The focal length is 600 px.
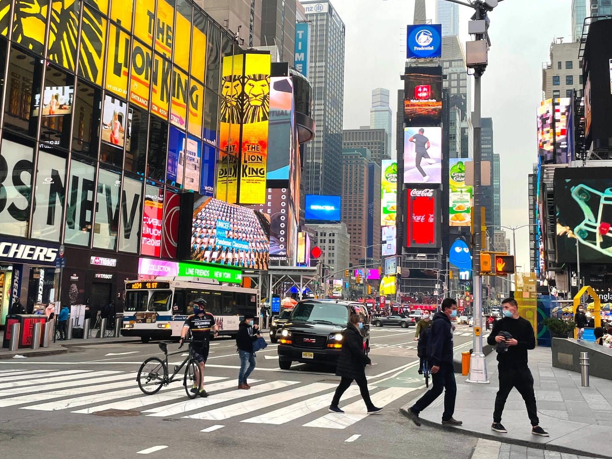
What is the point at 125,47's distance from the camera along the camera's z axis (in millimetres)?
41892

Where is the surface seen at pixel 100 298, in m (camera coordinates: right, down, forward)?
(-13.59, 4.53, 39.82)

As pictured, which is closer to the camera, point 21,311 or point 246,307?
point 21,311

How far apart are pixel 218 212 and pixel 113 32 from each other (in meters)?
17.3

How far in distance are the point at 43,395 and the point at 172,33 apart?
41637 millimetres

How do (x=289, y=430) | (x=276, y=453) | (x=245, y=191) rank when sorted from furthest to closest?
1. (x=245, y=191)
2. (x=289, y=430)
3. (x=276, y=453)

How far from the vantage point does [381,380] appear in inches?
646

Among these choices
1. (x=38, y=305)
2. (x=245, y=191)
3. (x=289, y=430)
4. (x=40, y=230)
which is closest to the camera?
(x=289, y=430)

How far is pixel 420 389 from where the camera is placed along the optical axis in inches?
570

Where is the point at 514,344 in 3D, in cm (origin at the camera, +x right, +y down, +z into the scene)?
(293, 161, 852)

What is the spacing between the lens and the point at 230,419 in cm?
939

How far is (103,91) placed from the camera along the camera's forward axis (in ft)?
129

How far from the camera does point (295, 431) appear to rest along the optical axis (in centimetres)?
864

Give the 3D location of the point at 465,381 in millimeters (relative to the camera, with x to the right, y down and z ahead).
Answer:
(4033, 3857, 15367)

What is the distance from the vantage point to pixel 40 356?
847 inches

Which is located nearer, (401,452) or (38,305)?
(401,452)

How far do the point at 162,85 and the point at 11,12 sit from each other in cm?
1493

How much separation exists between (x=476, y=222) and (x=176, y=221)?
35.6 m

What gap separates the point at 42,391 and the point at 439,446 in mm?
7850

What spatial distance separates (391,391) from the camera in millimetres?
14008

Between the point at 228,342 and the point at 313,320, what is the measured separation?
1392cm

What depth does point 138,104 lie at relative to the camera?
43.2m

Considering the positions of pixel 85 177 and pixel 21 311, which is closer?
pixel 21 311
